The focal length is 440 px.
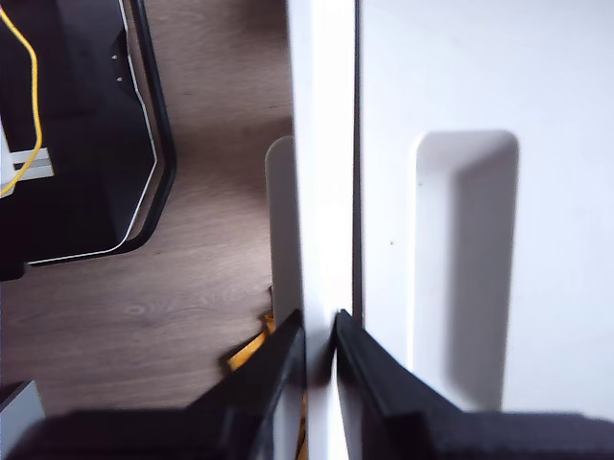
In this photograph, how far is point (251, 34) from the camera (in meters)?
0.738

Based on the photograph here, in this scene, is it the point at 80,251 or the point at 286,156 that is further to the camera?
the point at 80,251

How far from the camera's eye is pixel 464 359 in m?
0.164

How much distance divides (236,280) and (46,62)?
1.513 ft

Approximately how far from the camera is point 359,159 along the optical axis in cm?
14.4

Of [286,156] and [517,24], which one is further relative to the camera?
[286,156]

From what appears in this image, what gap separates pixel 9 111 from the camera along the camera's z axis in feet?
2.028

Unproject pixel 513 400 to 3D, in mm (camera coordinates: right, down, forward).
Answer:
(75, 64, 164)

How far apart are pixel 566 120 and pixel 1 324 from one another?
96.6 cm

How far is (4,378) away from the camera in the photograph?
2.749 feet

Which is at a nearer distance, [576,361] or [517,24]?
[517,24]

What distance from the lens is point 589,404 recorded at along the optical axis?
0.542ft

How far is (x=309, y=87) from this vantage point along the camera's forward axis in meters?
0.108

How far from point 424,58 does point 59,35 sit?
0.646 metres

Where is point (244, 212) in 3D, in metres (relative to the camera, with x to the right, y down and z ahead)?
(-0.127, -0.033, 0.809)

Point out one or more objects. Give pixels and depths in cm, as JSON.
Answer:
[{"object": "wooden floor", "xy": [192, 267], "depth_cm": 82.5}]

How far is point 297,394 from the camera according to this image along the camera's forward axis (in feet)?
0.354

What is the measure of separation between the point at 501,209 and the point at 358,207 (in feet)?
0.158
